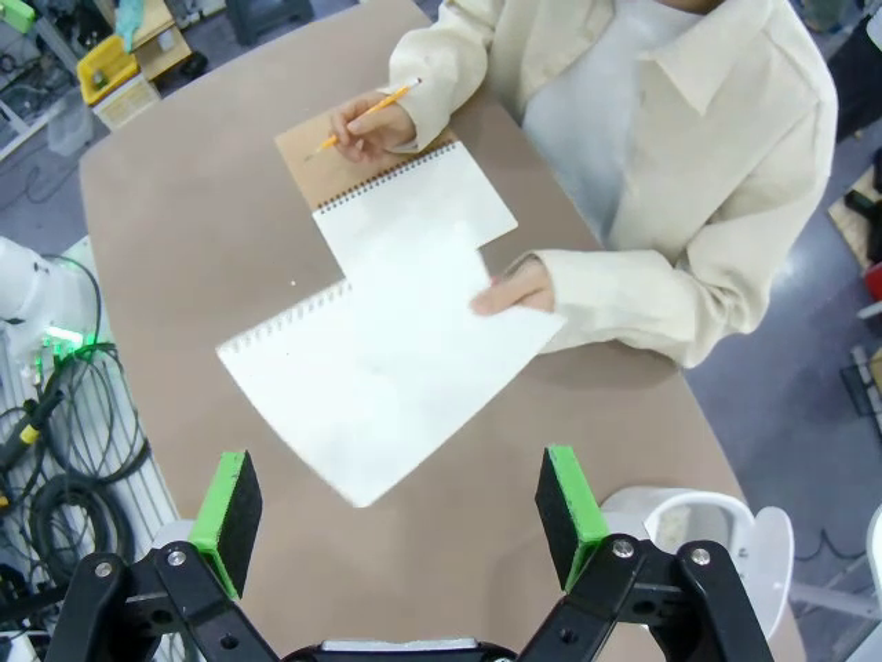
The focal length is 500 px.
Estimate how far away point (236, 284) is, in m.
0.57
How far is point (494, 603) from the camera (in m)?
0.49
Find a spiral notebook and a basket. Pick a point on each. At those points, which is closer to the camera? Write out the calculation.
Spiral notebook: at (436, 186), depth ≈ 59.2 cm
Basket: at (135, 95), depth ≈ 152.7 cm
Comparison: 59.2 < 152.7
Answer: spiral notebook
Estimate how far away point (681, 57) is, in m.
0.35
